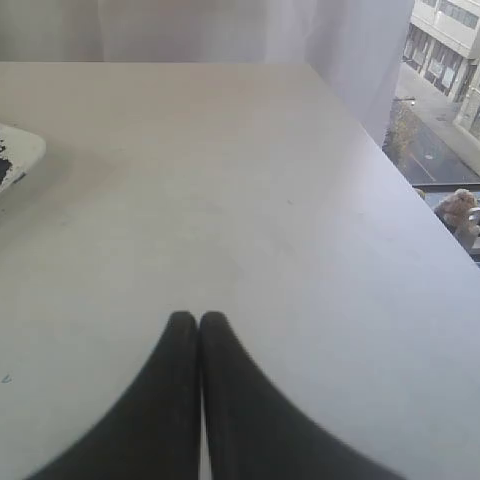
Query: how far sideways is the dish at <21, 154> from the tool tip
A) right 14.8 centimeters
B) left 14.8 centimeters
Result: B
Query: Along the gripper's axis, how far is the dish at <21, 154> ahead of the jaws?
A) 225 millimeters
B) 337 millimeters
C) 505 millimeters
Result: B
